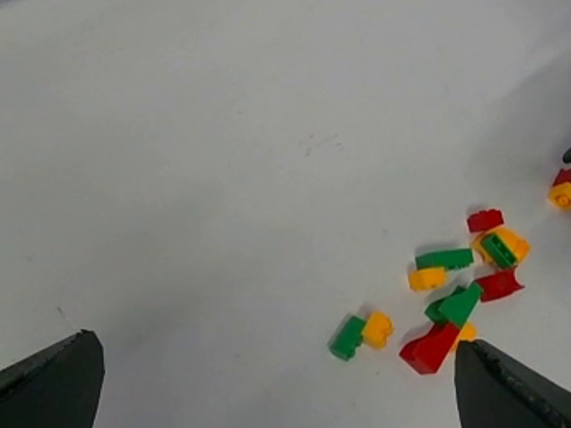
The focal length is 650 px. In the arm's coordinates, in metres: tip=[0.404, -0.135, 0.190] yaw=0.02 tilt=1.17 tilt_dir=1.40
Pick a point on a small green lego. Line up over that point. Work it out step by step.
Small green lego: at (453, 310)
Going straight down, the gripper lands at: (138, 392)
Offset right in the picture ≈ 0.177 m
Offset up in the picture ≈ 0.053 m
Picture right, in the arm's axes = (cos(yaw), sin(yaw)) = (cos(0.02), sin(0.02)) = (1.000, 0.020)
Picture up, in the arm's axes = (-sin(yaw), cos(yaw)) = (-0.020, 1.000)
Move = offset right × picture right + offset up × picture up = 0.177 × (1.000, 0.020) + 0.053 × (-0.020, 1.000) = (0.176, 0.057) m
New position = tip + move = (0.404, -0.135) + (0.176, 0.057) = (0.580, -0.078) m
Distance to move = √(0.176² + 0.057²) = 0.185 m
Lined up already (within 0.02 m)? 0.185 ≥ 0.02, so no
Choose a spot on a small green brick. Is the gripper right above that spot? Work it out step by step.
Small green brick: at (346, 343)
Going straight down, the gripper lands at: (138, 392)
Offset right in the picture ≈ 0.109 m
Offset up in the picture ≈ 0.031 m
Picture right, in the arm's axes = (cos(yaw), sin(yaw)) = (cos(0.02), sin(0.02)) = (1.000, 0.020)
Picture up, in the arm's axes = (-sin(yaw), cos(yaw)) = (-0.020, 1.000)
Move = offset right × picture right + offset up × picture up = 0.109 × (1.000, 0.020) + 0.031 × (-0.020, 1.000) = (0.108, 0.033) m
New position = tip + move = (0.404, -0.135) + (0.108, 0.033) = (0.512, -0.102) m
Distance to move = √(0.108² + 0.033²) = 0.113 m
Lined up (within 0.02 m)? 0.113 ≥ 0.02, so no
